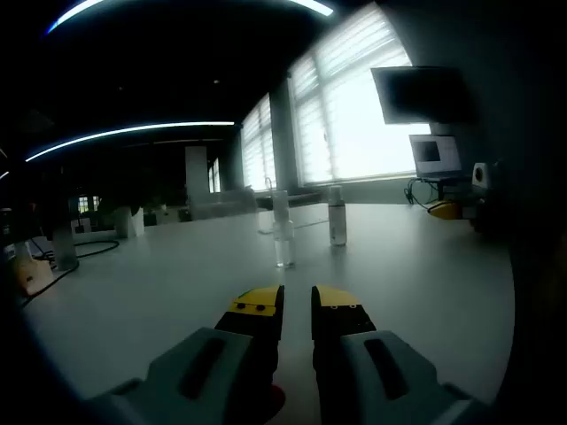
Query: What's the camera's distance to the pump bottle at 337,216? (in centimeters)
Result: 35.8 centimeters
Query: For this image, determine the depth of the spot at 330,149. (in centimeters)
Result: 193.8 centimeters
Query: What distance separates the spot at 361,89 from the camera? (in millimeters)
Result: 1421 millimeters
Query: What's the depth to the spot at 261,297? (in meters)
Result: 0.095 meters
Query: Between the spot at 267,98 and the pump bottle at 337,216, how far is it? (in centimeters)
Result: 339.2 centimeters
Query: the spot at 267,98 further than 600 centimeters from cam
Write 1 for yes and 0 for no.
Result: 0
